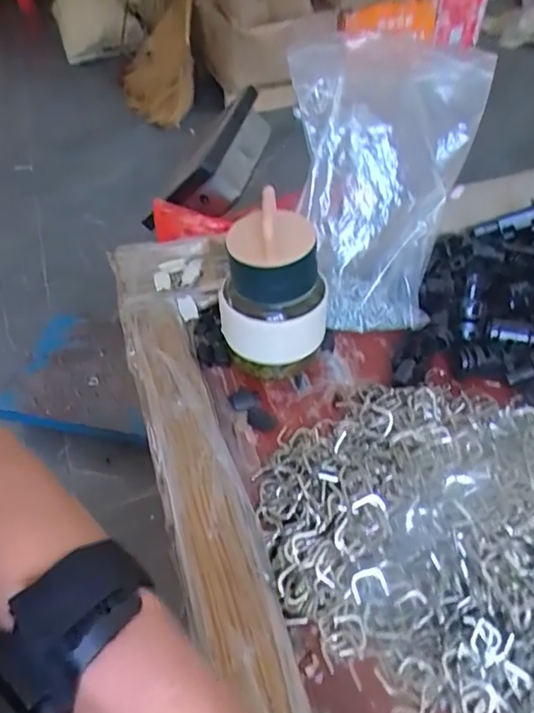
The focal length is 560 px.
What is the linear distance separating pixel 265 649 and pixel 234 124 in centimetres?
73.7

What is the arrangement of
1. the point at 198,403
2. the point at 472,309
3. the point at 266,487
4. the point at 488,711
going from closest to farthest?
the point at 488,711, the point at 266,487, the point at 198,403, the point at 472,309

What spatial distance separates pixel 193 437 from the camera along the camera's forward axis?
0.377 meters

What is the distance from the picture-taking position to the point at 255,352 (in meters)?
0.401

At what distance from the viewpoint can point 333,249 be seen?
47.3cm

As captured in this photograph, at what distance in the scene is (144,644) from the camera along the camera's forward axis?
0.635 ft

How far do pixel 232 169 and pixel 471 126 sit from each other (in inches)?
16.98

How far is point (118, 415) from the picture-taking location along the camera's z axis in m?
1.171

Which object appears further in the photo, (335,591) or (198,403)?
(198,403)

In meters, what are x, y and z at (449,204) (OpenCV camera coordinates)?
(0.174, -0.145, 0.539)

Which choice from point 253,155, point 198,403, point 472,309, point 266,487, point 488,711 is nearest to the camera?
point 488,711

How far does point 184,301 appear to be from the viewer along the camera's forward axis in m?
0.487

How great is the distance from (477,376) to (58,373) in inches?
43.58

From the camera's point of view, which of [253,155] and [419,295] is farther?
[253,155]

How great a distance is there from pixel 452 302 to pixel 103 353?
1058 mm

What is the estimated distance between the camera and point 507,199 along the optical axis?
0.566 m

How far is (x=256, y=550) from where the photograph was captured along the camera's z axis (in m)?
0.325

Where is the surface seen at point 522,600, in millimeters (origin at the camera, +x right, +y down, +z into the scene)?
(126, 121, 279)

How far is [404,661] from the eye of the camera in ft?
0.954

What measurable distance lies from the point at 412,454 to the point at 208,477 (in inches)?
5.01

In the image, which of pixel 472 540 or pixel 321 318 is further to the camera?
pixel 321 318

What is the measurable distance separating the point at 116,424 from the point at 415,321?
0.876 metres

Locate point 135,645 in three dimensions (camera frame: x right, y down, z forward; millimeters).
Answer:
(-45, 99, 193)
